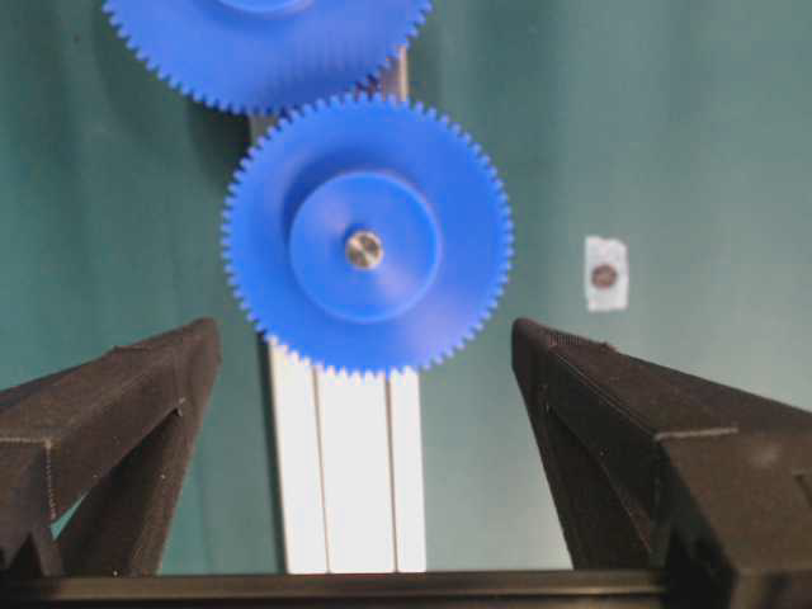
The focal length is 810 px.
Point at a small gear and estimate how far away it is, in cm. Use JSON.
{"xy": [369, 236], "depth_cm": 26.4}
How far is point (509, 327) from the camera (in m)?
0.355
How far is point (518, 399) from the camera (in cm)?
36.3
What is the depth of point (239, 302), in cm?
35.4
